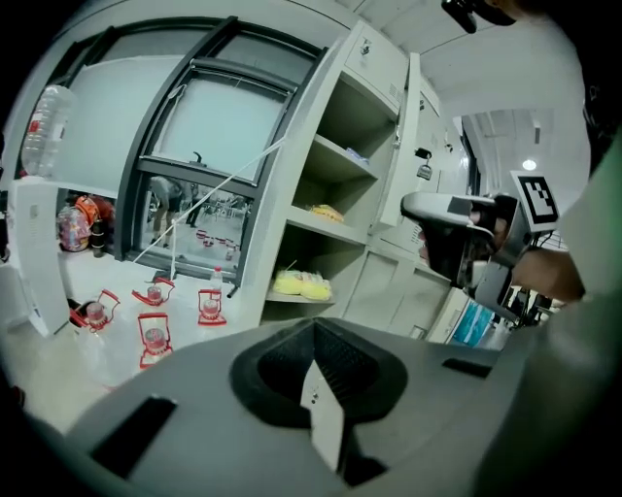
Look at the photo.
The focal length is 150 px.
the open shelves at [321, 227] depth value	33cm
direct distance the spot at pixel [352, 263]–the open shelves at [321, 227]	20cm
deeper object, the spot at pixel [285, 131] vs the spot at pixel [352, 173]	the spot at pixel [285, 131]
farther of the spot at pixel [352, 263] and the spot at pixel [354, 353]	the spot at pixel [352, 263]
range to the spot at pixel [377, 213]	40cm
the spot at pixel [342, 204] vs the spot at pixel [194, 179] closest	the spot at pixel [342, 204]
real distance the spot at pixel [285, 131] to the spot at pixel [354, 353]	113cm
